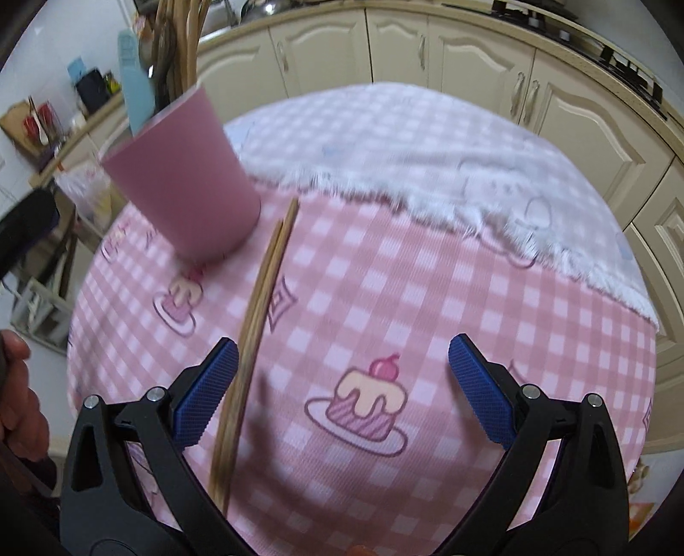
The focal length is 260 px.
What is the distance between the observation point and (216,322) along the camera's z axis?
15.2 cm

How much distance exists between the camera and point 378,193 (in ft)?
0.582

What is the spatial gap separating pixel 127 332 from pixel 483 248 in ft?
0.895

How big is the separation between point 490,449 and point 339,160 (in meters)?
0.224

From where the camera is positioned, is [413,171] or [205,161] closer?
[205,161]

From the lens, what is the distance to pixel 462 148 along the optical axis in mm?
198

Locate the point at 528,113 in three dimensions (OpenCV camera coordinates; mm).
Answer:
(480, -392, 478)

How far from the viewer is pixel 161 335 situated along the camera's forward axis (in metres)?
0.151

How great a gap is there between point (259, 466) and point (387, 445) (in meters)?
0.069

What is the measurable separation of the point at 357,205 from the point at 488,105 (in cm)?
72.6

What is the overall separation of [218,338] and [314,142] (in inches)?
7.25

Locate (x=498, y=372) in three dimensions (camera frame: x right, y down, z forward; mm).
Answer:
(56, 40, 78)

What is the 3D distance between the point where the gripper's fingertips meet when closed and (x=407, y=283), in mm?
47

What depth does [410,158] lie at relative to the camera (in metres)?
0.197

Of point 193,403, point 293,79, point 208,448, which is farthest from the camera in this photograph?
point 293,79

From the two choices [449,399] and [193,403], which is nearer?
[193,403]

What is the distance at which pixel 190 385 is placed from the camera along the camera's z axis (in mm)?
72

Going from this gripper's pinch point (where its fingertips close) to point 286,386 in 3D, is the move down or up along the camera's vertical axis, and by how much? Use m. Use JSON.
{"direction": "down", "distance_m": 0.029}

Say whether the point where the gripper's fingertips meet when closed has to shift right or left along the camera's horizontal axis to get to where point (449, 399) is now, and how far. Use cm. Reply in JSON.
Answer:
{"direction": "right", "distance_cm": 5.2}

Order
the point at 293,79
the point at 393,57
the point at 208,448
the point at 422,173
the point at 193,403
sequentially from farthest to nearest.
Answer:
the point at 293,79
the point at 393,57
the point at 422,173
the point at 208,448
the point at 193,403

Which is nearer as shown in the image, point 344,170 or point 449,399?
point 449,399

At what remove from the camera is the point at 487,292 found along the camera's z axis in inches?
5.42

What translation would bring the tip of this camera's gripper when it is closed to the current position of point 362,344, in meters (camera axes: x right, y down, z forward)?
(0.008, 0.006, 0.005)

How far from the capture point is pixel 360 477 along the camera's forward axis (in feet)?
0.323

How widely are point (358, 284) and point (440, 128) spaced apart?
6.93 inches

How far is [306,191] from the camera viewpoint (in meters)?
0.196

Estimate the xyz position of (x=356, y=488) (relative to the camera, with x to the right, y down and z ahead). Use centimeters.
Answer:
(0.6, 11.1, 9.5)
